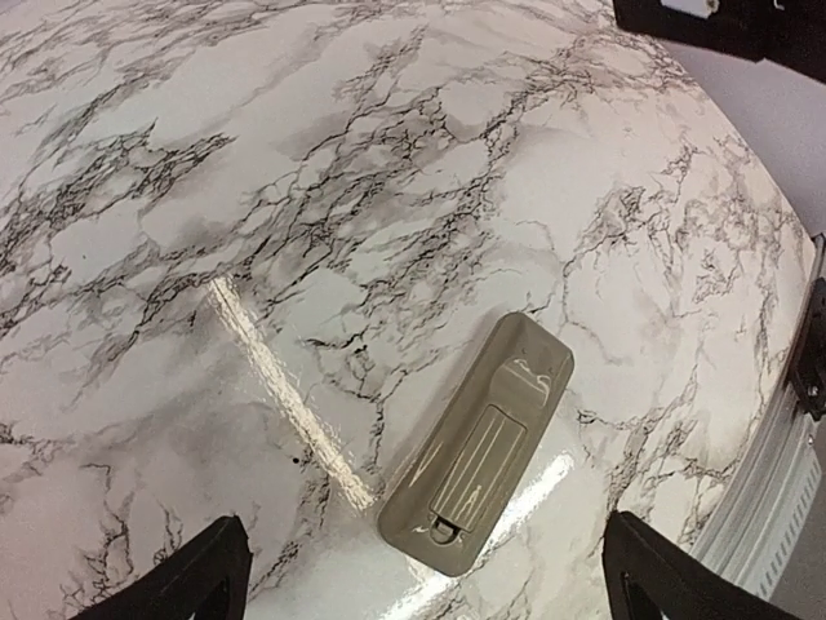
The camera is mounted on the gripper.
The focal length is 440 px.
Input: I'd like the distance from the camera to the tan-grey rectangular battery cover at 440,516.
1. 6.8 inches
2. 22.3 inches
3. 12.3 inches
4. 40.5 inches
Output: 1
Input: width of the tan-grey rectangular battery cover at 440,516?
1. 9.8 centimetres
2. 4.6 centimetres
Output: 2
